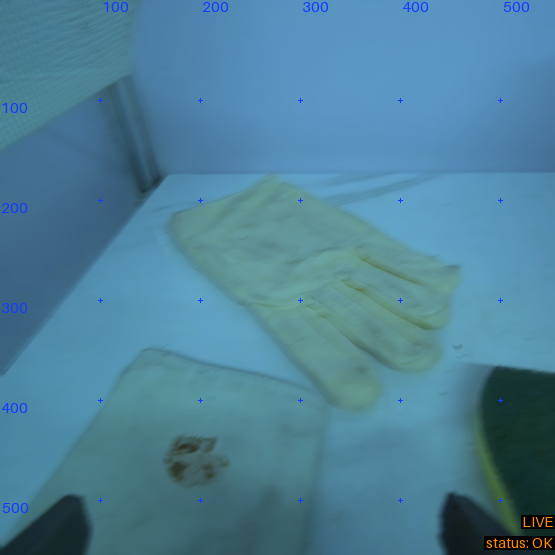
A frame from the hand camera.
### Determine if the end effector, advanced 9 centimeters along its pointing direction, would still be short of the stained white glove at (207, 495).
Nope.

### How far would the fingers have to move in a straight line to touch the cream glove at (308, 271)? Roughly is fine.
20 centimeters.

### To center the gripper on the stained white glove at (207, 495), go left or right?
Left.

